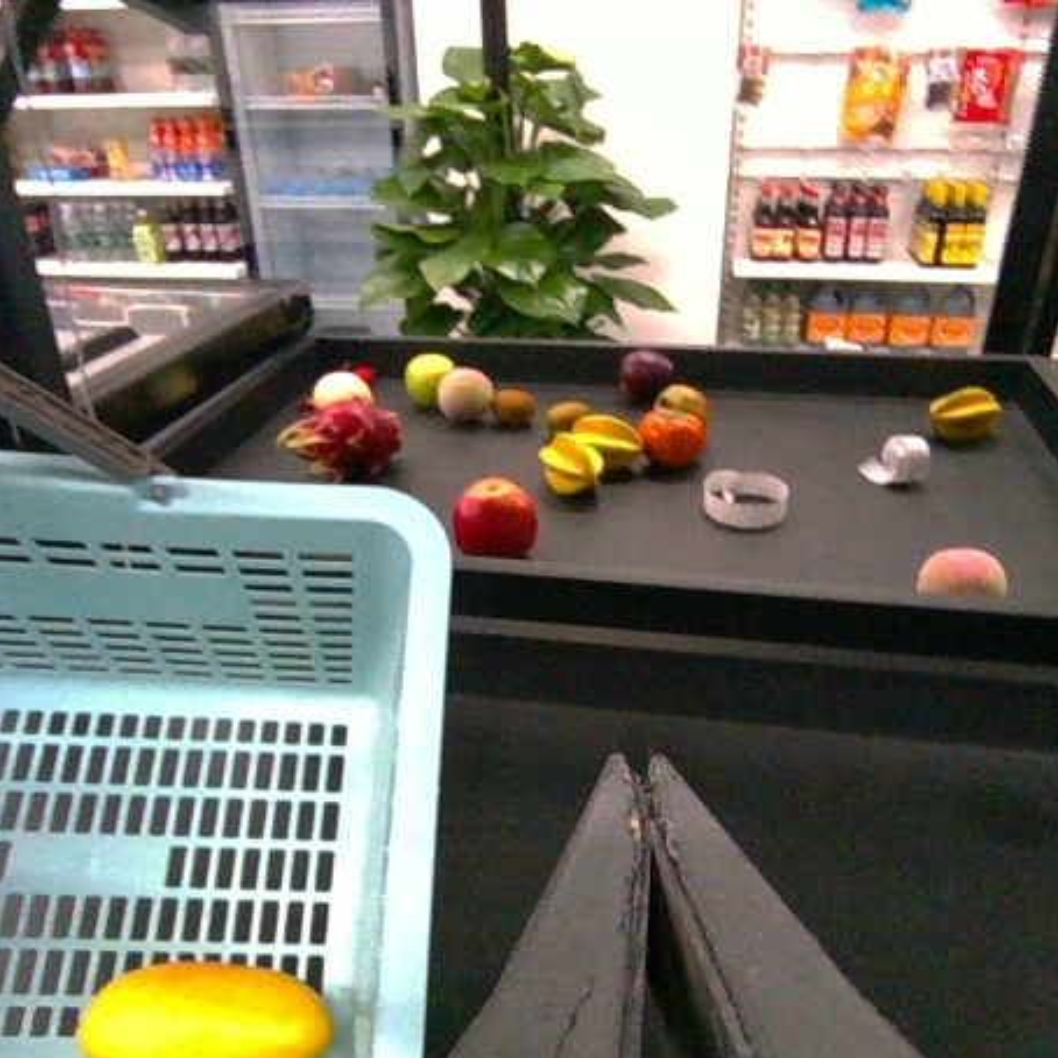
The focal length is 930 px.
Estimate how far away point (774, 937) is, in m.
0.072
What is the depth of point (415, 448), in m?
1.309
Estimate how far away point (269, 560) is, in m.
0.443
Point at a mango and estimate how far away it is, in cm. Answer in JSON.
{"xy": [206, 1026], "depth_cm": 43.9}
